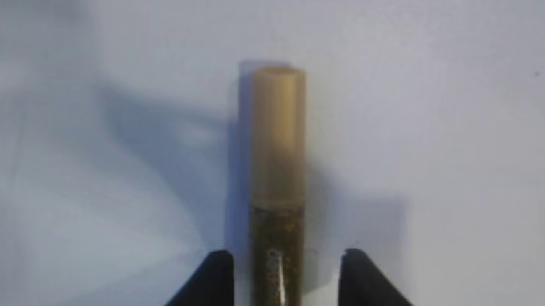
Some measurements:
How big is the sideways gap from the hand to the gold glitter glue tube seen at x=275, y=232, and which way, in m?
left by 0.003
